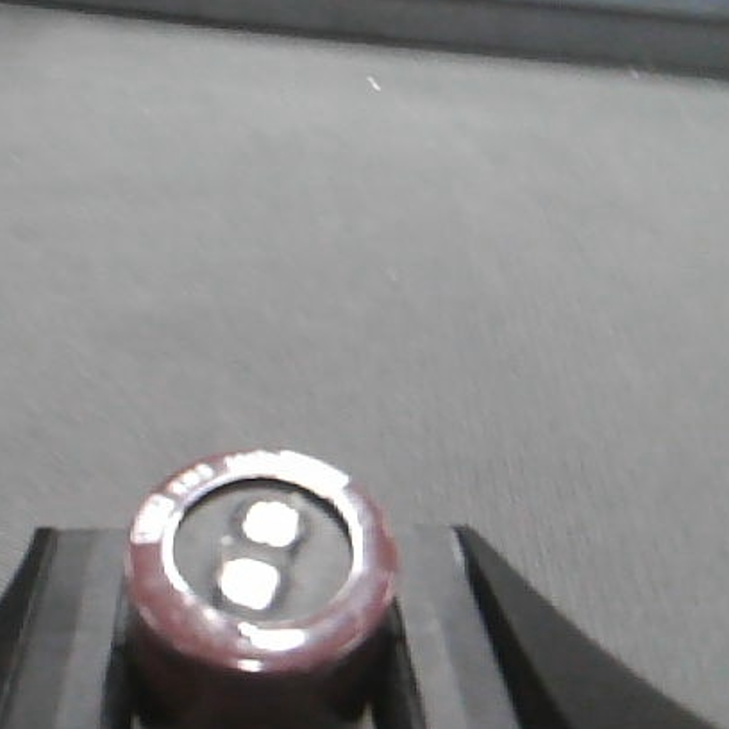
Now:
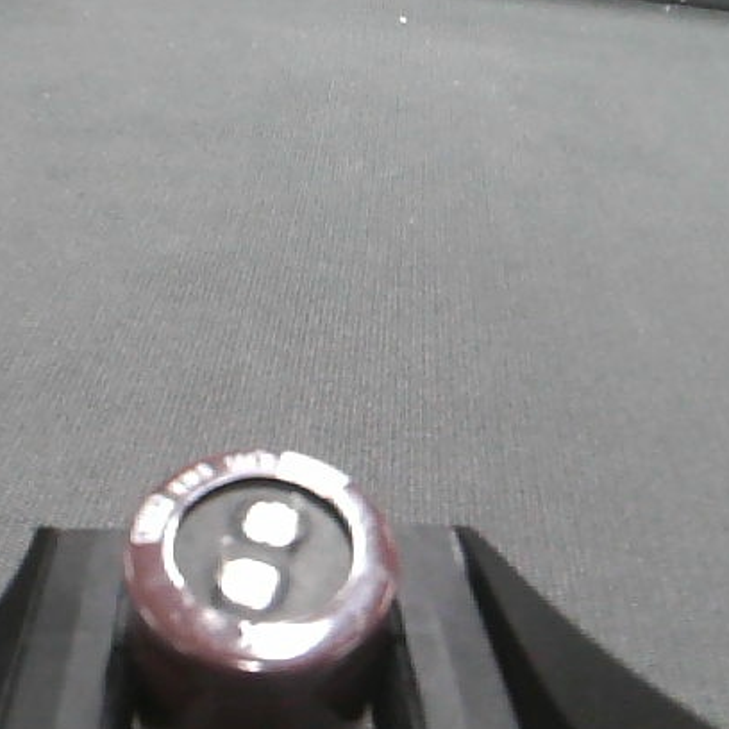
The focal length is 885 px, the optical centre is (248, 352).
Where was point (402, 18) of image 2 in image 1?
[374, 83]
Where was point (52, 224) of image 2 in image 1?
[19, 283]
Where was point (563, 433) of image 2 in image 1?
[563, 490]
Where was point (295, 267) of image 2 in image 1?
[274, 323]
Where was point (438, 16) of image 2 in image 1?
[410, 82]
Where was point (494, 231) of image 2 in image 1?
[477, 285]
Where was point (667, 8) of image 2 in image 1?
[634, 73]
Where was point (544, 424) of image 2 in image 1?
[542, 481]
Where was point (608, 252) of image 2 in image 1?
[594, 305]
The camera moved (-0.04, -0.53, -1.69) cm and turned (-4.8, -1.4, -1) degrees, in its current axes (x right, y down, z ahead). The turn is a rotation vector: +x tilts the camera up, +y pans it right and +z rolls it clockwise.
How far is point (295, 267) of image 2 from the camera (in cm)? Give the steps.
Same point in image 1: (274, 323)
Lens distortion: small
Corrected for the turn = (274, 323) rotated by (4.8, 1.4, 1) degrees = (297, 249)
Parallax in y = 249 - 267 = -18 px
Pixels from centre = 249 - 352 = -103 px
Depth = (focal length · move down - pixels from centre · move ahead) / parallax = (885 · (-0.53) - (-103) · (-1.69)) / (-18) = (-469.05 - 174.07) / (-18) = -643.12 / (-18) = 35.7 cm
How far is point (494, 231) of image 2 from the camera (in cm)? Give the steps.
Same point in image 1: (477, 285)
Lens distortion: small
Corrected for the turn = (477, 285) rotated by (4.8, 1.4, 1) degrees = (504, 213)
Parallax in y = 213 - 231 = -18 px
Pixels from centre = 213 - 352 = -139 px
Depth = (focal length · move down - pixels from centre · move ahead) / parallax = (885 · (-0.53) - (-139) · (-1.69)) / (-18) = (-469.05 - 234.91) / (-18) = -703.96 / (-18) = 39.1 cm
